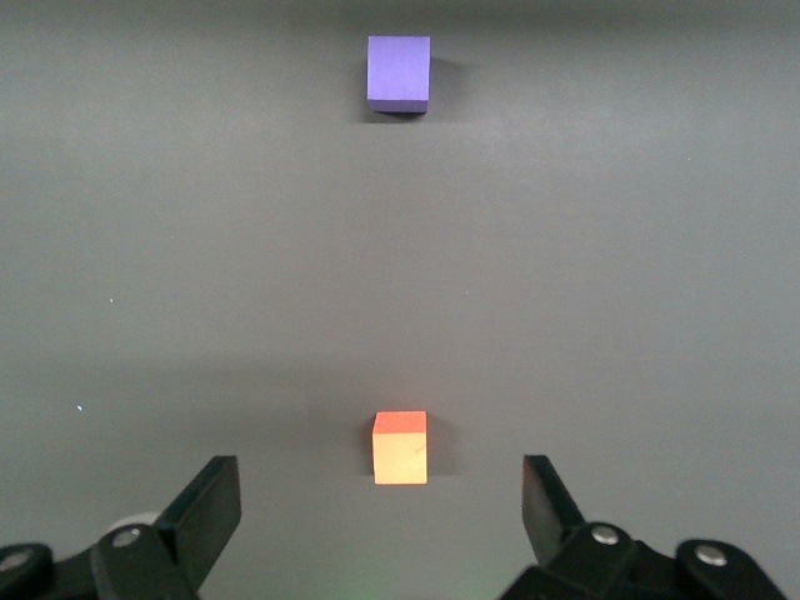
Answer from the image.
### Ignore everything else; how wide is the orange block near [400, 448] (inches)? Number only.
2.5

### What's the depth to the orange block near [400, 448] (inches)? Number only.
21.7

